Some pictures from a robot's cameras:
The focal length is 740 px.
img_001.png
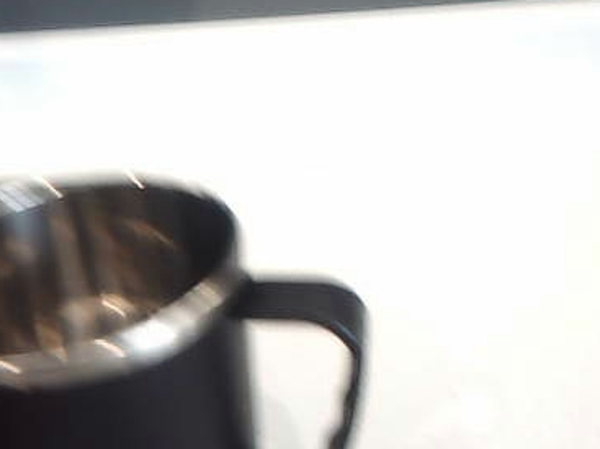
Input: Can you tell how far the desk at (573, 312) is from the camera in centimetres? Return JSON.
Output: {"value_cm": 32.9}
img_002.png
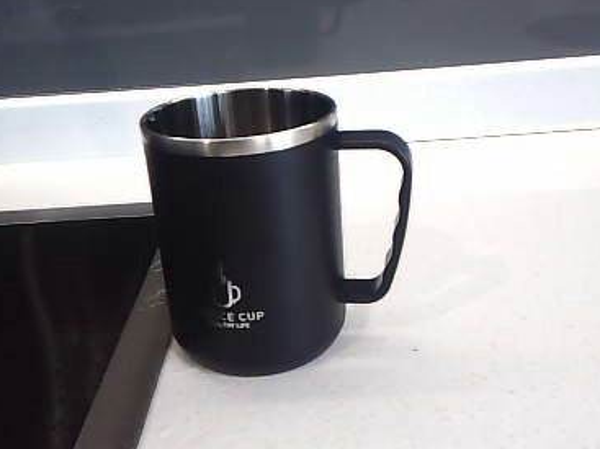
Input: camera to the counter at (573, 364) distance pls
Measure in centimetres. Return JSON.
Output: {"value_cm": 32.0}
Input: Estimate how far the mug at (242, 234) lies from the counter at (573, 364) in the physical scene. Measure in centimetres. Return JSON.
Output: {"value_cm": 15.1}
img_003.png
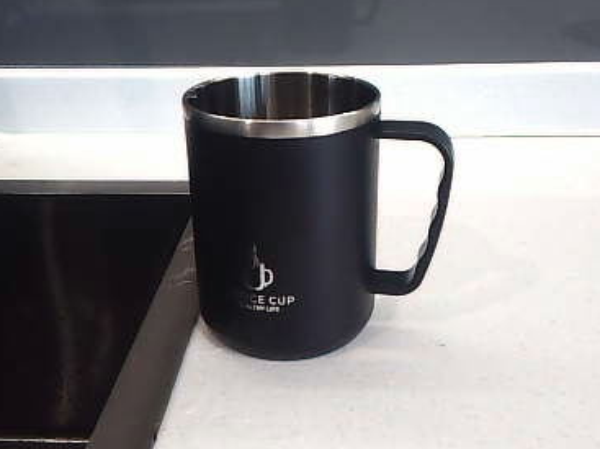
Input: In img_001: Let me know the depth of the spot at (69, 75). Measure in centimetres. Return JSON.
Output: {"value_cm": 53.0}
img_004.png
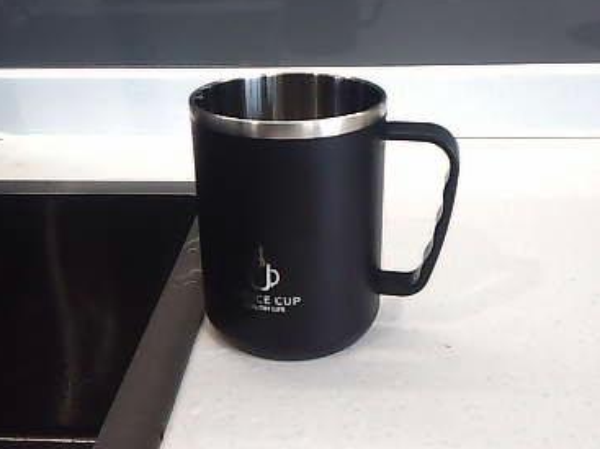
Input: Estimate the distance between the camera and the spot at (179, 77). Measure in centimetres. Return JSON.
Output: {"value_cm": 59.9}
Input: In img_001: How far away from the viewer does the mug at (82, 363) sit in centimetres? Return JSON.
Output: {"value_cm": 15.8}
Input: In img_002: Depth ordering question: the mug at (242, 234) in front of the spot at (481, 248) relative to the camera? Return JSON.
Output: {"value": true}
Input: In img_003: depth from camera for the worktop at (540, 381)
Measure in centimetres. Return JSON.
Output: {"value_cm": 31.0}
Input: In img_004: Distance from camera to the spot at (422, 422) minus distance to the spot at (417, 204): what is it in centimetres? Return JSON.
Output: {"value_cm": -19.3}
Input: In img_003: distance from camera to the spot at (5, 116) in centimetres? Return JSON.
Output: {"value_cm": 61.6}
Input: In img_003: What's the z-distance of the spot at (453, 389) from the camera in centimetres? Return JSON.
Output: {"value_cm": 30.5}
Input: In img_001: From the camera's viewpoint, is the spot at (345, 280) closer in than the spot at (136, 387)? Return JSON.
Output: {"value": false}
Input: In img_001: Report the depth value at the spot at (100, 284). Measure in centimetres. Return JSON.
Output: {"value_cm": 23.3}
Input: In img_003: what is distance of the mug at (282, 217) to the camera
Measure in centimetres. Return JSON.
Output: {"value_cm": 29.2}
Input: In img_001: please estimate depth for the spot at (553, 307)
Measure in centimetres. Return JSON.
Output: {"value_cm": 33.3}
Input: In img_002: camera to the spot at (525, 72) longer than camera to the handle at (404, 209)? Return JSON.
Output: {"value": true}
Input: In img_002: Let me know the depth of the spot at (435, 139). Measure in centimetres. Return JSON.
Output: {"value_cm": 60.7}
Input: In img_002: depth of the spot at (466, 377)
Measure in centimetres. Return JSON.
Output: {"value_cm": 31.4}
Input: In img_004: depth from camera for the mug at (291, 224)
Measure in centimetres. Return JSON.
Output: {"value_cm": 29.4}
